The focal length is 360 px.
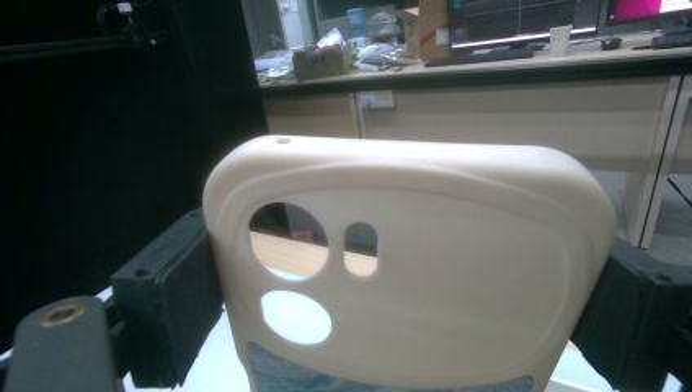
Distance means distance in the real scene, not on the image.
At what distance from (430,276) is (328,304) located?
2.4 centimetres

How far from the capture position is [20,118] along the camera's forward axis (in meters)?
0.951

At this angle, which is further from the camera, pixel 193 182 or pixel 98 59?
pixel 193 182

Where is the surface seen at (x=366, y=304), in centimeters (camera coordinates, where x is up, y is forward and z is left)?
(-2.4, 7.9, -0.5)

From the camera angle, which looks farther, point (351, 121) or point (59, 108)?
point (351, 121)

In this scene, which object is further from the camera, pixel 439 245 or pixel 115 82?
pixel 115 82

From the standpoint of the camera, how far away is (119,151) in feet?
3.989

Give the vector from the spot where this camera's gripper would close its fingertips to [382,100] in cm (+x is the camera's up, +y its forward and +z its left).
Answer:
(45.3, 154.1, -16.2)

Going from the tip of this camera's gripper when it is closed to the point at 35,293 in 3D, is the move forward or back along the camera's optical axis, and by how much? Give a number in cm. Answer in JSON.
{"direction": "forward", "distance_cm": 87.0}

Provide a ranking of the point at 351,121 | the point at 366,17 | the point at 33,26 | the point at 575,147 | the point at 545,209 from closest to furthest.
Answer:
the point at 545,209 → the point at 33,26 → the point at 575,147 → the point at 351,121 → the point at 366,17

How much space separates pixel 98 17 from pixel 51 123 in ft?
1.380

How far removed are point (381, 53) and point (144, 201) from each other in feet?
4.249

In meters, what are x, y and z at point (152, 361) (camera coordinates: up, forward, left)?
(-0.032, 0.068, 0.038)

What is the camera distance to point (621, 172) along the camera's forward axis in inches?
54.95

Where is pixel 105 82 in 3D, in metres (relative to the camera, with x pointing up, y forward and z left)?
(0.378, 1.171, 0.800)

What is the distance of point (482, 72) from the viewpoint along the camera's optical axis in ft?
4.261

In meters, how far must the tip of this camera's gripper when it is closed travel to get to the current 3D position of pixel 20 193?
1.222

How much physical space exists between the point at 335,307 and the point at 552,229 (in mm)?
47

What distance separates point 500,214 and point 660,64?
1.426 meters

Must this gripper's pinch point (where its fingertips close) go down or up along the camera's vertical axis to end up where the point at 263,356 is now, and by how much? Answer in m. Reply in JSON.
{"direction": "down", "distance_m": 0.034}

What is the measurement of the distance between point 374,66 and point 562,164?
1.770 m

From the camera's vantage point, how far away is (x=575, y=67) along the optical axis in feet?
3.848

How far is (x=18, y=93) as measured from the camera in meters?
0.950

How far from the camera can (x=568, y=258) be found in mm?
68

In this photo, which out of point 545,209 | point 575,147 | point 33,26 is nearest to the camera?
point 545,209

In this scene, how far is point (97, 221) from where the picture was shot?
3.752ft

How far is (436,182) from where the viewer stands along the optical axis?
67mm
